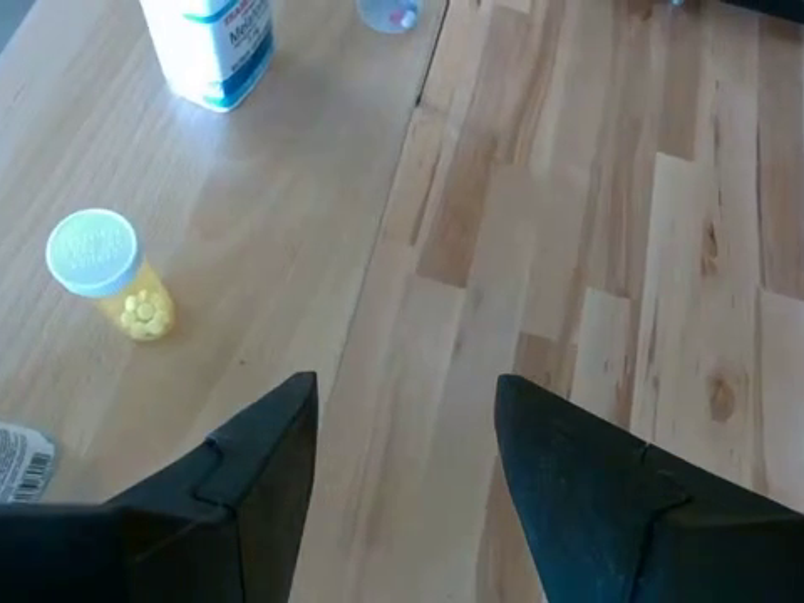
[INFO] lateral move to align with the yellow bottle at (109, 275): 8.7 centimetres left
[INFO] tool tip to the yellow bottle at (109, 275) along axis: 5.7 centimetres
